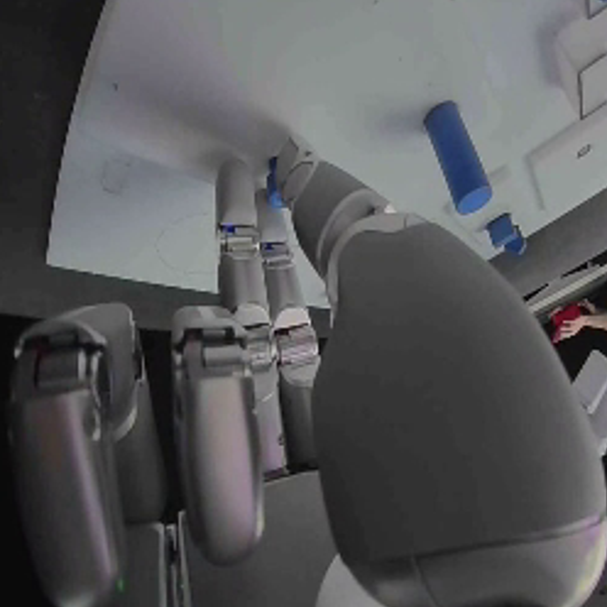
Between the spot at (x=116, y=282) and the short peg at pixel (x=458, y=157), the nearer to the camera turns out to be the short peg at pixel (x=458, y=157).
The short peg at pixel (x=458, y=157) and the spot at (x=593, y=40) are eight centimetres apart.
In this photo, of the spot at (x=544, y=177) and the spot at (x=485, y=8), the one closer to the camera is the spot at (x=485, y=8).
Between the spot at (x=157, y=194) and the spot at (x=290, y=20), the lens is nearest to the spot at (x=290, y=20).
